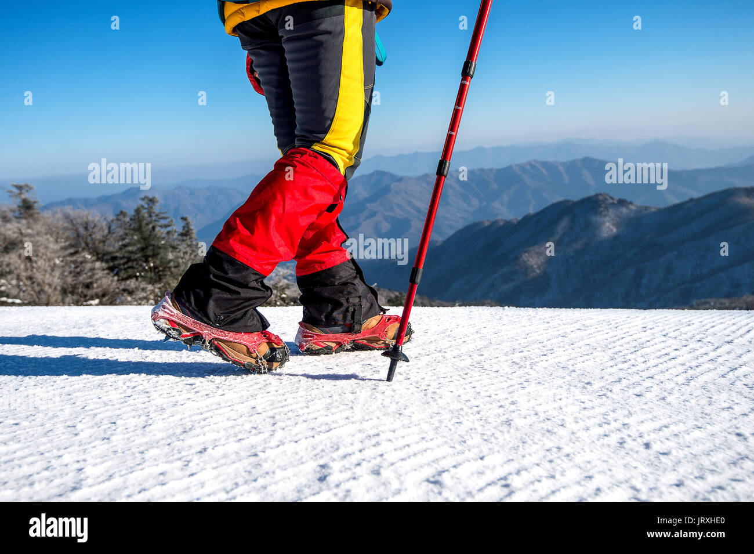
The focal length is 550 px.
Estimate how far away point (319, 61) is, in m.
1.099
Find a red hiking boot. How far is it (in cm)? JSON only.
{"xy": [221, 340], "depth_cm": 109.8}
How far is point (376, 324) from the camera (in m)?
1.165
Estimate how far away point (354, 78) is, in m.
1.107
